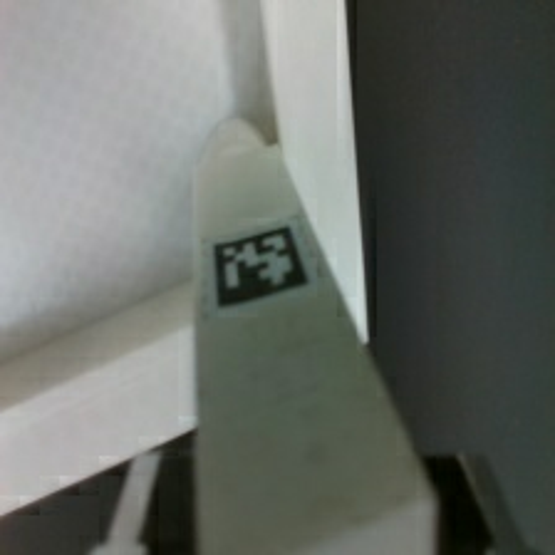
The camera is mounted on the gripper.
The 3D distance between the spot at (471, 122) and the spot at (486, 442) comes to 11 centimetres.
The distance between the lens and the spot at (157, 407) is 16 centimetres.
Along the camera's viewing axis, the spot at (194, 152) is 17 centimetres out.
Depth comparison of the spot at (528, 367) and the spot at (471, 122): the farther is the spot at (528, 367).
